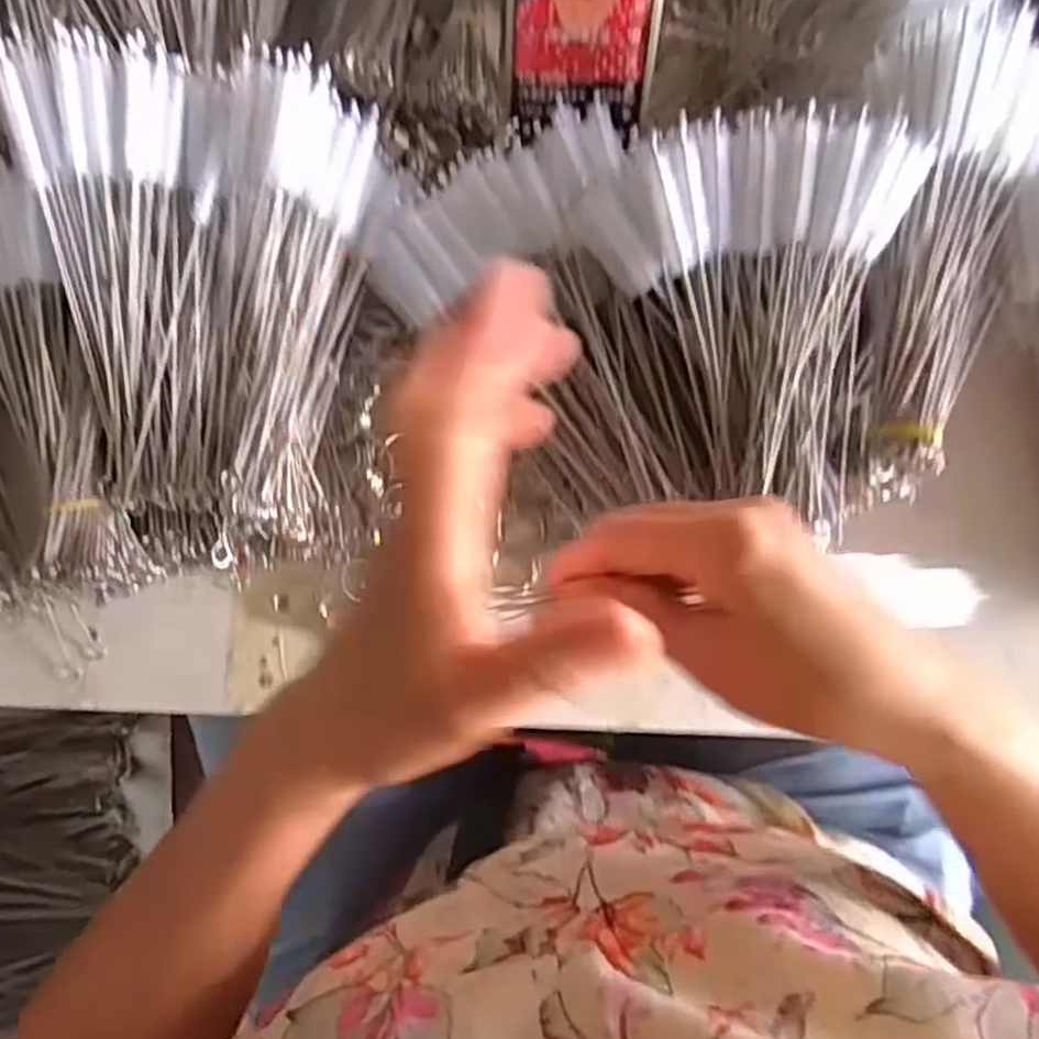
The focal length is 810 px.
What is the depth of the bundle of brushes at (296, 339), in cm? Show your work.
Endpoints: (303, 56), (273, 557)
True span ≈ 24.9 cm
Apparent span = sqrt((303 - 273)^2 + (557 - 56)^2) = 502 px
Distance = focal length * true span / apparent span = 810 * 24.9 / 502 = 40.2 cm
